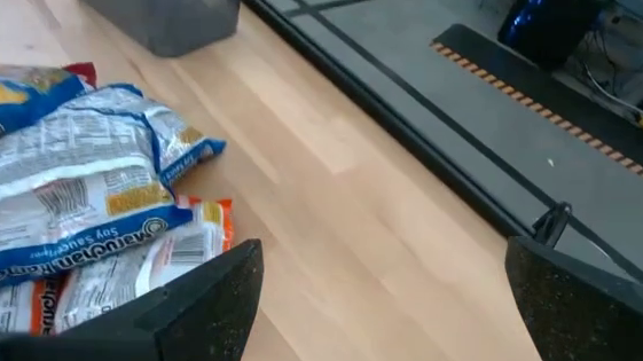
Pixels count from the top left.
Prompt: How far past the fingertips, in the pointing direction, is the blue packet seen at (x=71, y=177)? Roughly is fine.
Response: around 5 in

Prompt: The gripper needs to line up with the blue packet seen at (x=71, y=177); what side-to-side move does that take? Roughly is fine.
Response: 7 in to the left

